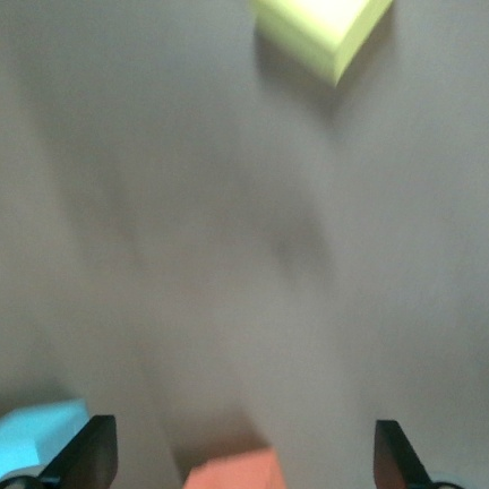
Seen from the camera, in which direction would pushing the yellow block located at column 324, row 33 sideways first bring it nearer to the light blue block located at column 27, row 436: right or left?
left
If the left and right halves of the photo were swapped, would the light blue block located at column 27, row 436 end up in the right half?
yes
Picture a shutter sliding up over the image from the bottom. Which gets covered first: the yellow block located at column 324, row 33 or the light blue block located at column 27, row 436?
the light blue block
